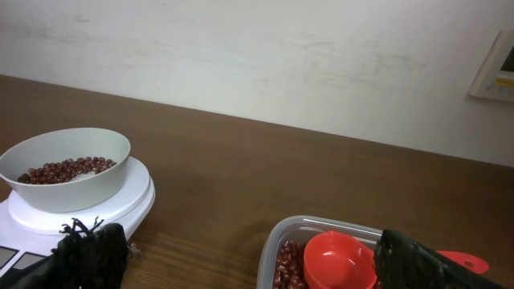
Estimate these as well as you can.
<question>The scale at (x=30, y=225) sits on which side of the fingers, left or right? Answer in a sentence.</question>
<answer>Horizontally, the scale at (x=30, y=225) is offset from the gripper to the left.</answer>
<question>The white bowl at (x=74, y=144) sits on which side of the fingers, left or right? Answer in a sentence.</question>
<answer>Horizontally, the white bowl at (x=74, y=144) is offset from the gripper to the left.</answer>
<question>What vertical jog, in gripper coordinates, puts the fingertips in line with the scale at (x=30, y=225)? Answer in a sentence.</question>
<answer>For the arm to point straight at the scale at (x=30, y=225), its up/down shift in the tool frame is 11.1 cm down.</answer>
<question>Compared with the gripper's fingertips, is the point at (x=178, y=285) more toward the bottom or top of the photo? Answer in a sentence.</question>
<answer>The point at (x=178, y=285) is nearer the bottom of the photo than the gripper's fingertips.</answer>
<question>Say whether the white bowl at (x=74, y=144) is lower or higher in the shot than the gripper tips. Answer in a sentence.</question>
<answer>The white bowl at (x=74, y=144) is higher in the shot.</answer>
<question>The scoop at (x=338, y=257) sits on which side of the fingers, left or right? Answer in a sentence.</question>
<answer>Horizontally, the scoop at (x=338, y=257) is offset from the gripper to the right.</answer>
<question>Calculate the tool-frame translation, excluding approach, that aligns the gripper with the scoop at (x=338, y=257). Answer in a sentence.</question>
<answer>The alignment correction needed for the scoop at (x=338, y=257) in the tool frame is 7.5 cm right and 11.9 cm down.</answer>
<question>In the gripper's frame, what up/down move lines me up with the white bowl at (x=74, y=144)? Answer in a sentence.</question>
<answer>For the arm to point straight at the white bowl at (x=74, y=144), its up/down shift in the gripper's frame is 6.7 cm down.</answer>
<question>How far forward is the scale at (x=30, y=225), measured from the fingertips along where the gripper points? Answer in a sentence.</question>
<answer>The forward offset of the scale at (x=30, y=225) from the gripper's fingertips along the gripper's pointing direction is 12.7 cm.</answer>
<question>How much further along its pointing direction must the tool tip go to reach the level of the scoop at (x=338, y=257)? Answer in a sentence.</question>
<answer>The along-axis distance from the fingertips to the scoop at (x=338, y=257) works out to 9.9 cm.</answer>
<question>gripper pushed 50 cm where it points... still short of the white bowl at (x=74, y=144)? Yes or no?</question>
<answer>No</answer>
